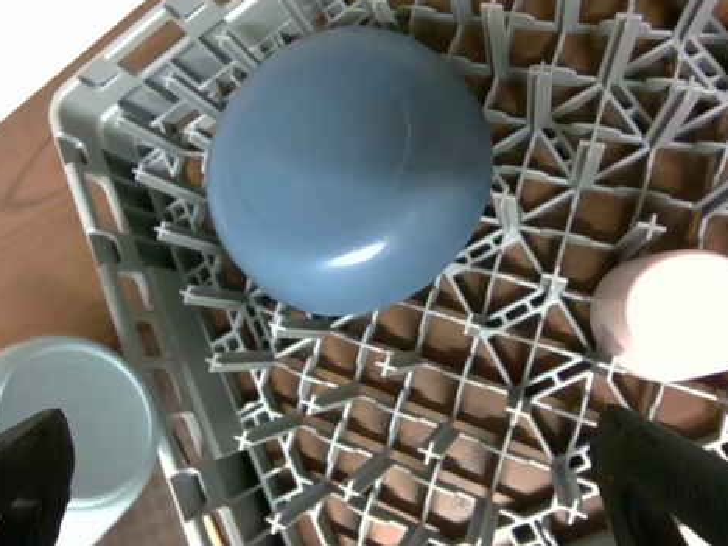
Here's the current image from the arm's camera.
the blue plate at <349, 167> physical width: 17.8 centimetres
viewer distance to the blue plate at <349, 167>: 29.9 centimetres
